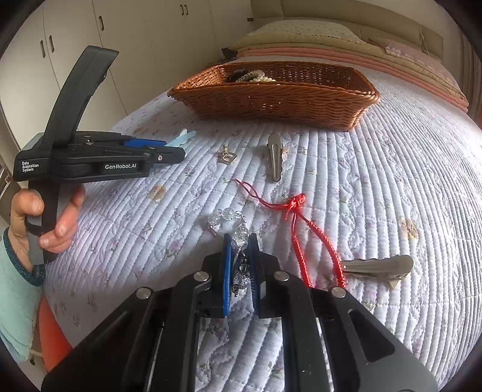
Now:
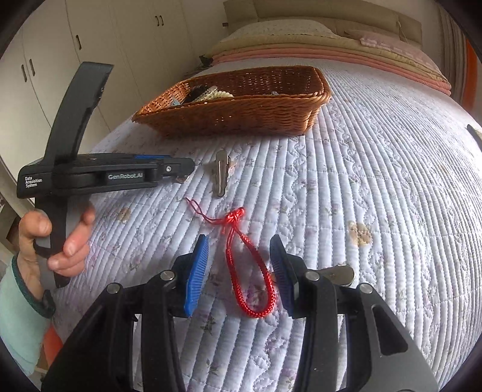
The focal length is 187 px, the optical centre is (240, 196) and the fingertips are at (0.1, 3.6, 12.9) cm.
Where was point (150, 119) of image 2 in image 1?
[190, 95]
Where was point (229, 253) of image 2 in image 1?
[296, 240]
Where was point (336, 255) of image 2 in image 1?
[392, 246]
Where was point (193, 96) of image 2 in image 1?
[235, 79]
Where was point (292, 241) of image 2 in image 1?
[355, 231]
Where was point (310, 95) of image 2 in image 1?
[364, 93]
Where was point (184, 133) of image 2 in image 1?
[224, 115]
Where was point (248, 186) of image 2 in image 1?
[304, 173]
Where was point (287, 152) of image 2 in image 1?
[337, 145]
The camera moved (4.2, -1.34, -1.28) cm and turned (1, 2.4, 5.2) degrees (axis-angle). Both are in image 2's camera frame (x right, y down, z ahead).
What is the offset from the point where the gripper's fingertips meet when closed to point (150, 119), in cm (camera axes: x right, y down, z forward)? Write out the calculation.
Match in image 1: (190, 95)
Lens distortion: too large to triangulate
Depth by eye ≈ 22.6 cm
Right of the camera ≈ -12.7 cm
Down from the camera ≈ -10.9 cm
Offset = (right, down, depth) - fingertips = (-12.7, -10.9, 22.6) - (0.1, 3.6, 12.9) = (-12.8, -14.5, 9.7) cm
If I closed now, would that point be between the fingertips? no
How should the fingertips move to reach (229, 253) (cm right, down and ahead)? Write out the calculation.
Match in image 1: (296, 240)
Lens distortion: small
With the camera's turn undone = (296, 240) rotated by (-1, -2.4, -5.2) degrees = (292, 238)
Parallax in x = 292 - 229 = 63 px
Pixels from centre = 292 - 240 = 52 px
Depth = (focal length * move right - pixels from centre * move ahead) / parallax = (187 * 4.2 - 52 * (-1.28)) / 63 = (785.4 - (-66.56)) / 63 = 851.96 / 63 = 13.5 cm
Right of the camera ≈ -0.8 cm
Down from the camera ≈ 4.3 cm
Offset = (right, down, depth) - fingertips = (-0.8, 4.3, 13.5) - (0.1, 3.6, 12.9) = (-0.9, 0.7, 0.6) cm
If I closed now, would that point be between the fingertips? yes
